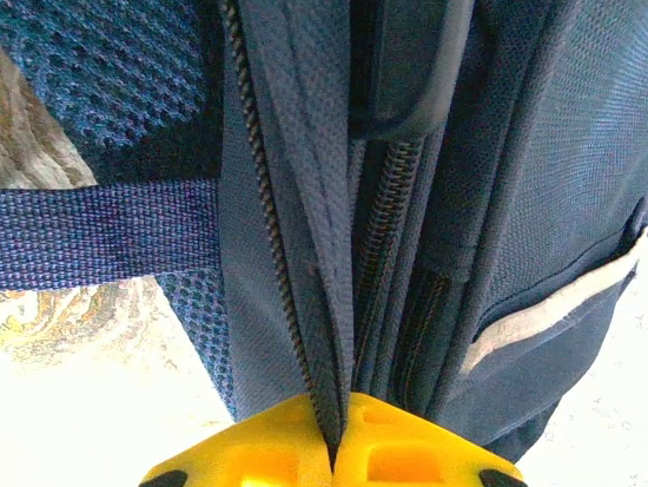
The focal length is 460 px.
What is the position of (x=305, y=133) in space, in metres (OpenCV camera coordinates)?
(-0.003, -0.016, 0.066)

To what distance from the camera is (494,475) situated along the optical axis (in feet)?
0.202

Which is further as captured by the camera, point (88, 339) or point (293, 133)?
point (88, 339)

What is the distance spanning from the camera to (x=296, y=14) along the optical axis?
0.063 m

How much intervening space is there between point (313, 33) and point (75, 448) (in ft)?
0.438

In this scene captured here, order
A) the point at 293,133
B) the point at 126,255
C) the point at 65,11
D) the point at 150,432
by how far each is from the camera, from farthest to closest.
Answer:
the point at 150,432 > the point at 126,255 > the point at 65,11 > the point at 293,133

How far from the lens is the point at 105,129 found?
10.1 cm

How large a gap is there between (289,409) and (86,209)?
0.066 meters

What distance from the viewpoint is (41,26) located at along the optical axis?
0.087 metres

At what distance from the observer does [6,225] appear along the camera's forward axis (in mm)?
96

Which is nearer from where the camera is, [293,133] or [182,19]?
[293,133]

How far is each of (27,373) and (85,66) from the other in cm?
7.6

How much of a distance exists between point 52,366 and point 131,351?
0.85 inches

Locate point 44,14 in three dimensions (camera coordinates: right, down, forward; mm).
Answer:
(-53, -43, 86)

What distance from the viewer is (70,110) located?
96 mm

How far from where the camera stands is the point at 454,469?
0.063 metres

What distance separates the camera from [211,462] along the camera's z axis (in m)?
0.065
